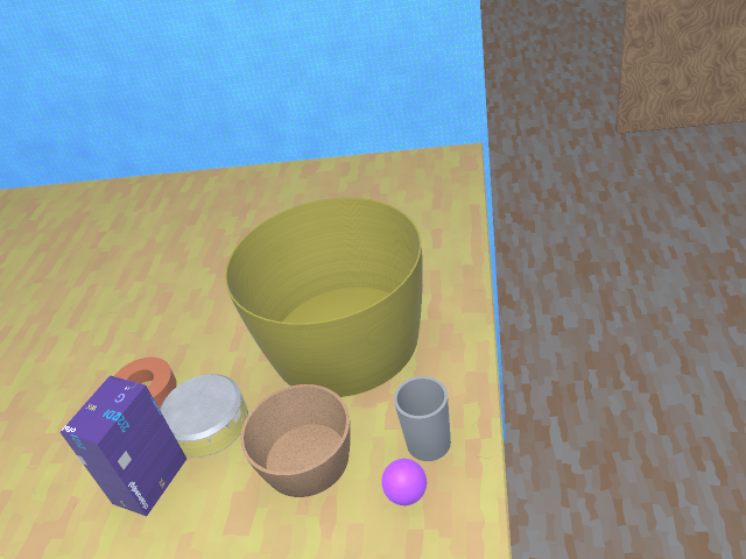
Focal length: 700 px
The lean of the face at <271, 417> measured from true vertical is 11°.
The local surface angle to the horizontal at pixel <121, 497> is 90°.
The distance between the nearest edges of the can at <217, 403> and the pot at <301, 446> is 0.029 meters.
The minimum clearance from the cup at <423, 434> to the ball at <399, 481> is 0.016 meters.
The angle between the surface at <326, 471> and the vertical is 10°.
